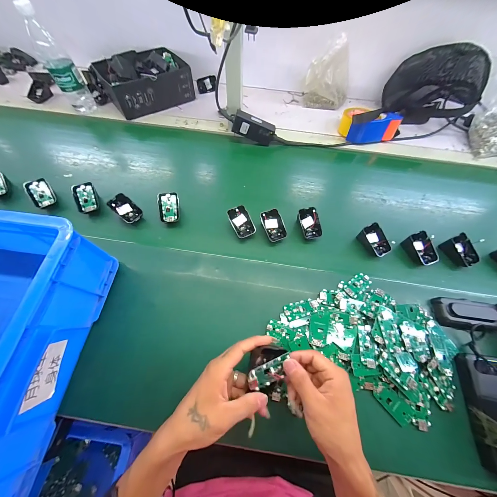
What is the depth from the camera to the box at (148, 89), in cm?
66.4
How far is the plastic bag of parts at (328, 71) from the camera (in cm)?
65.0
